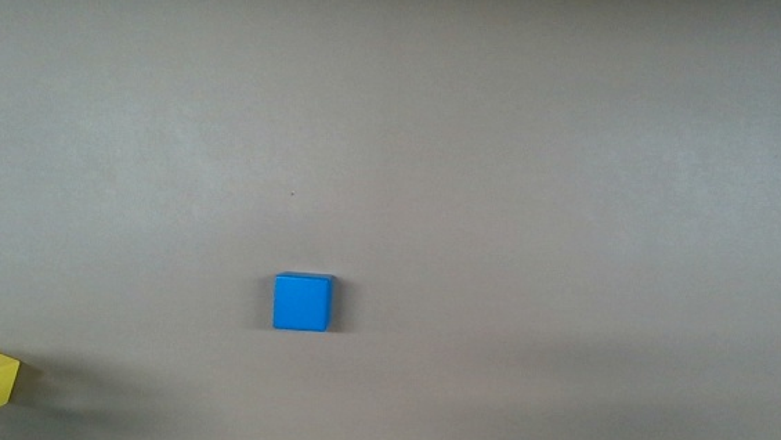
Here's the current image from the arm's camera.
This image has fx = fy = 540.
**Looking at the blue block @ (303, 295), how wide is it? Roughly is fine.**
Best guess: 0.05 meters.

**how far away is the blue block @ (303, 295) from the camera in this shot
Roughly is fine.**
Depth: 0.49 meters.

